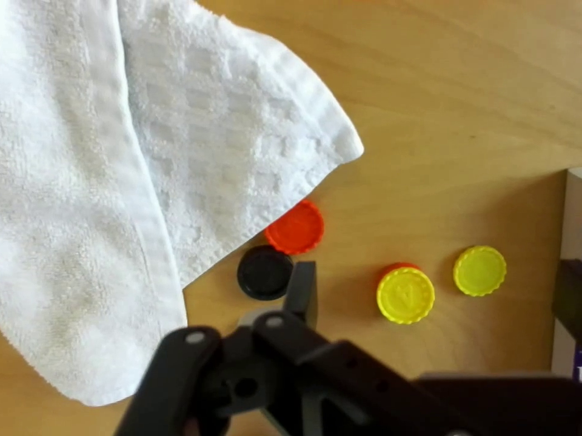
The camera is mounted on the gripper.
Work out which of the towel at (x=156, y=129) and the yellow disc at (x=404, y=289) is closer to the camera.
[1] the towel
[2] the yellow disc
[1]
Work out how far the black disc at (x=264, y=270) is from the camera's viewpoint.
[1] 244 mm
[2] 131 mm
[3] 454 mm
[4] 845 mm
[1]
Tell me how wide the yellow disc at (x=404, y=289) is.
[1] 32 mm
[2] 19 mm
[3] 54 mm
[1]
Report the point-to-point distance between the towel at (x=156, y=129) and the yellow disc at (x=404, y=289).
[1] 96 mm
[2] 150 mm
[2]
